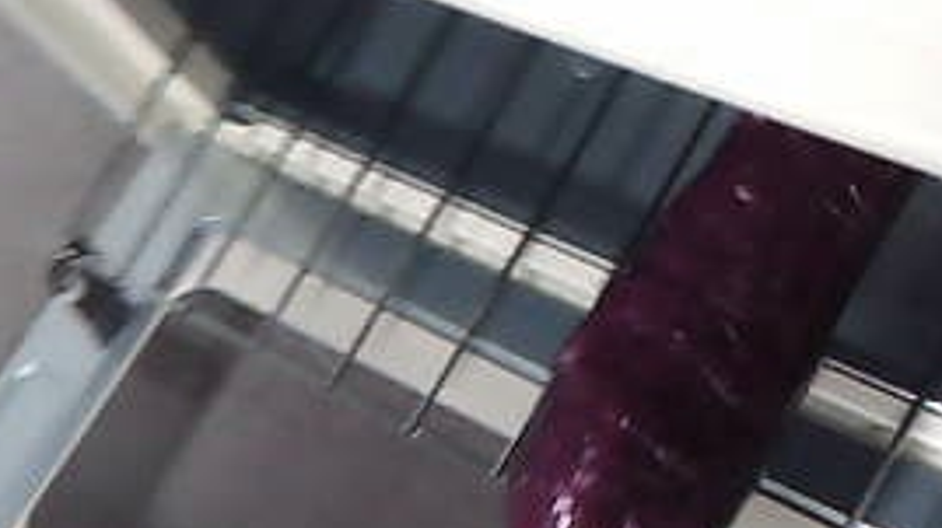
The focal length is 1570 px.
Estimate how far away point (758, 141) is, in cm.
29.4
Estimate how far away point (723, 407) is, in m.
0.283
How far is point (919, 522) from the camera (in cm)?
33.5
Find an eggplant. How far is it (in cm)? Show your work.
Location: (684, 372)
Edges: (589, 318), (778, 419)
Size in the image = √((778 − 589)² + (419 − 318)²) = 214 px
Actual size ≈ 3.9 cm
Distance = focal length × actual size ÷ size in the image = 1570 × 3.9 ÷ 214 = 28.6 cm
